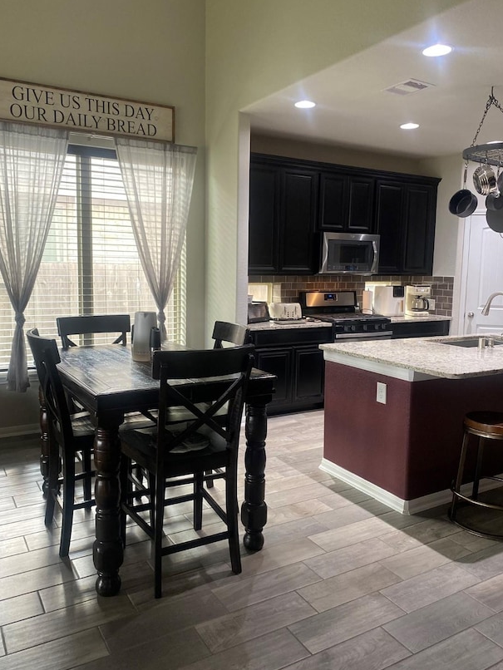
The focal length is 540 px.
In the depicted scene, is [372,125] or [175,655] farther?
[372,125]

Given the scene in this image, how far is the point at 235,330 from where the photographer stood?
10.8ft

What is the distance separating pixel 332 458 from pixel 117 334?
227cm

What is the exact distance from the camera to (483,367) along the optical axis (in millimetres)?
2909

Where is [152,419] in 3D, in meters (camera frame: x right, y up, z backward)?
(-0.53, -0.45, -2.89)

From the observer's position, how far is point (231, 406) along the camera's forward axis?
2496mm

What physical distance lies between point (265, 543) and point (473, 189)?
498 cm

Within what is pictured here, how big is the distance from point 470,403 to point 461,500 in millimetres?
592

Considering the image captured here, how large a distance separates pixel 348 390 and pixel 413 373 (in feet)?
1.95

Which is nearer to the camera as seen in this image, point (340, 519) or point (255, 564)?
point (255, 564)

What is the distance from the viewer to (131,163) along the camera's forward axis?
14.8 ft

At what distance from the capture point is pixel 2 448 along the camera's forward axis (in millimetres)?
4091

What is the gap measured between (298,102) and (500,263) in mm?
3269

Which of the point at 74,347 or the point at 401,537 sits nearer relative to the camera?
the point at 401,537

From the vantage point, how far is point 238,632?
2.08 m

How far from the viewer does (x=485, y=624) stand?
2.16 metres

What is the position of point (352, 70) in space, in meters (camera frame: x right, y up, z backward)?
(0.62, 1.63, -3.30)

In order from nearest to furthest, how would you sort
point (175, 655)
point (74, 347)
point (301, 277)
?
1. point (175, 655)
2. point (74, 347)
3. point (301, 277)

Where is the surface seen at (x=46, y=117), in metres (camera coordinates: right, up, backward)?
(-1.58, 1.68, -4.14)

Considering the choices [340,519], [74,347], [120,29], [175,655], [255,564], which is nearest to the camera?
[175,655]

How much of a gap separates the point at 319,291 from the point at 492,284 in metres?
2.00

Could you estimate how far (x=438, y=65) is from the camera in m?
3.18

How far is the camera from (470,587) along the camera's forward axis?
242cm
